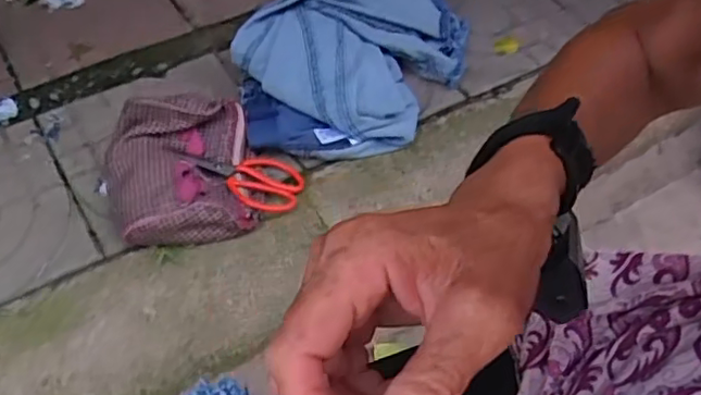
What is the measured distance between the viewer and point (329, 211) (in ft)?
3.02

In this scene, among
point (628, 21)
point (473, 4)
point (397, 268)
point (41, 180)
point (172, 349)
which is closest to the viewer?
point (397, 268)

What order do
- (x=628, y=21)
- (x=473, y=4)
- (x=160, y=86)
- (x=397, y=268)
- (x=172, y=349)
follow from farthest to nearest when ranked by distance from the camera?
(x=473, y=4) > (x=160, y=86) > (x=172, y=349) > (x=628, y=21) > (x=397, y=268)

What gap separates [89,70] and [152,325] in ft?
1.57

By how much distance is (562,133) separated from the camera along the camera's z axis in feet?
1.00

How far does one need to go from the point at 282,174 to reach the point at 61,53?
0.46m

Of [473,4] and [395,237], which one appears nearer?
[395,237]

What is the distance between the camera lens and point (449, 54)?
3.600 feet

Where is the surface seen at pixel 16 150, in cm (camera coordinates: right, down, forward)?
(-49.0, -6.9, 95.3)

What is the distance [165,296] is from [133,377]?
0.10 metres

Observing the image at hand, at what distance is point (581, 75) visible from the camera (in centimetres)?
40.1

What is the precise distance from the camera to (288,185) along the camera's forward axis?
921mm

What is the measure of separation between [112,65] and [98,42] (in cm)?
9.8

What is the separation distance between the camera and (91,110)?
98.7cm

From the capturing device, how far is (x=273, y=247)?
886 mm

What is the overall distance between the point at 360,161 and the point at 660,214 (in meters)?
0.48

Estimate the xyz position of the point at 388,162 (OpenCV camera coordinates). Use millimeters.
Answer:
(54, -50, 974)

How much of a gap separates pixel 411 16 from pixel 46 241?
2.179 feet

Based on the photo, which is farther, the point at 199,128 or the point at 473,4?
the point at 473,4

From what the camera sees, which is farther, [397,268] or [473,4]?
[473,4]

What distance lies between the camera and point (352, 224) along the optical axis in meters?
0.22

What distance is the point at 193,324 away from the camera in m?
0.81

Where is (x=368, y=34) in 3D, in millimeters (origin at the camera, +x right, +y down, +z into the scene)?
(28, -254, 1054)
